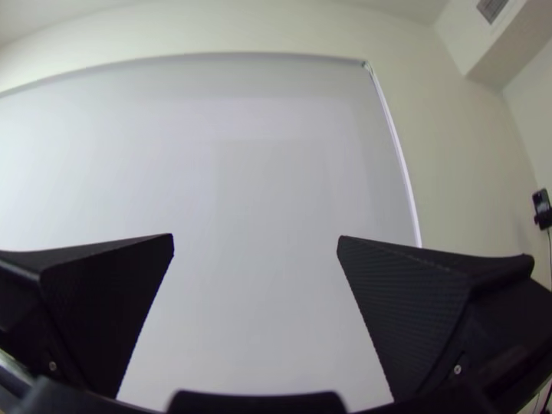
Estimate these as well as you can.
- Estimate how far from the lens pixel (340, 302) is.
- I'd estimate 593 mm.
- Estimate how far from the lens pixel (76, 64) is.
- I'd estimate 610 mm.
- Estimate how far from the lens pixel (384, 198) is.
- I'd estimate 667 mm.
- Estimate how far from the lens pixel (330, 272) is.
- I'd estimate 605 mm.
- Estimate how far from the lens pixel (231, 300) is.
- I'd estimate 556 mm.
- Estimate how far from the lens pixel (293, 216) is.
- I'd estimate 619 mm.
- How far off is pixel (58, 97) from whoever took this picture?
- About 580 mm.
